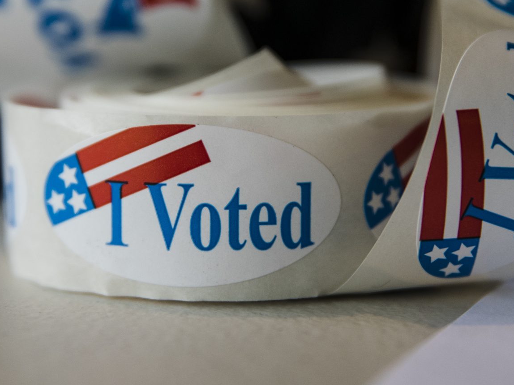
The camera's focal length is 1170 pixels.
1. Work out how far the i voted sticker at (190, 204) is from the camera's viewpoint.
It's 18.8 cm away.
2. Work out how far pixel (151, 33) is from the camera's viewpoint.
It's 23.1 cm away.
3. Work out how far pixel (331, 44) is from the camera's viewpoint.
It's 25.5 cm away.
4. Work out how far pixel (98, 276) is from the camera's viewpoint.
It's 19.3 cm away.
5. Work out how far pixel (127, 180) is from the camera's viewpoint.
It's 18.8 cm away.
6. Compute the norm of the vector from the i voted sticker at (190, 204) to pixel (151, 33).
About 5.5 cm.
